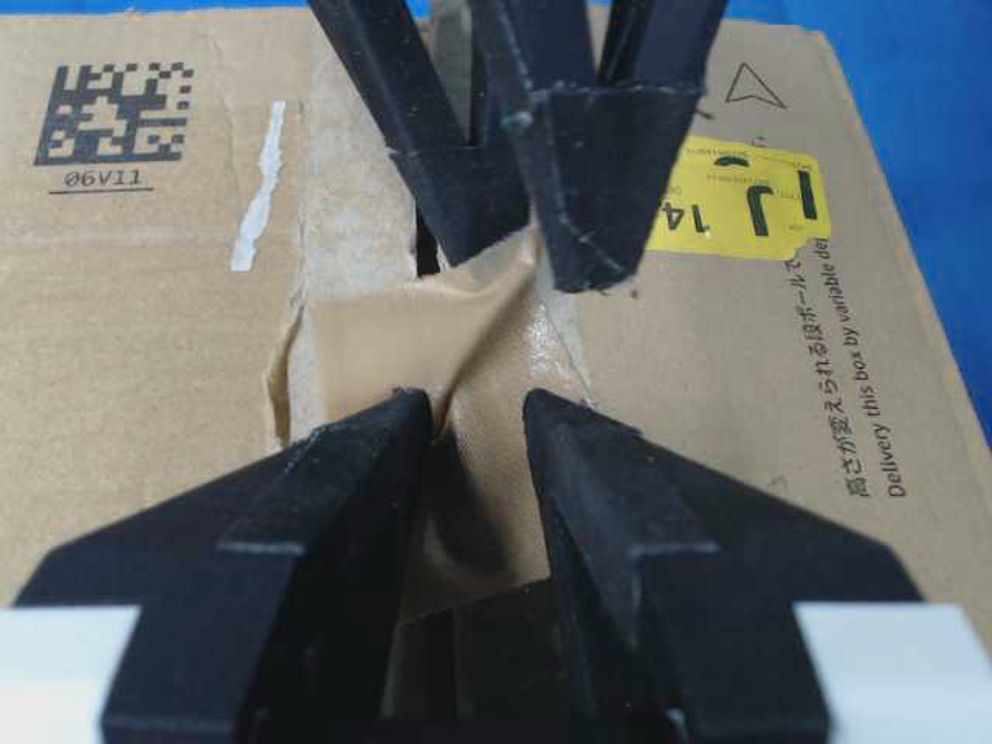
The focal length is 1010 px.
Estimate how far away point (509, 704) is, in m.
0.17
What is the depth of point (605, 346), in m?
0.18
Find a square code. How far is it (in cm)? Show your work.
Position in the image: (118, 113)
Edge pixels: (46, 114), (192, 111)
Span in the image = sqrt((192 - 46)^2 + (114 - 111)^2) = 146 px
Physical span ≈ 3.2 cm
Distance from the camera = focal length * physical span / span in the image = 1010 * 3.2 / 146 = 22.1 cm
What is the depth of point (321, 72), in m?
0.22
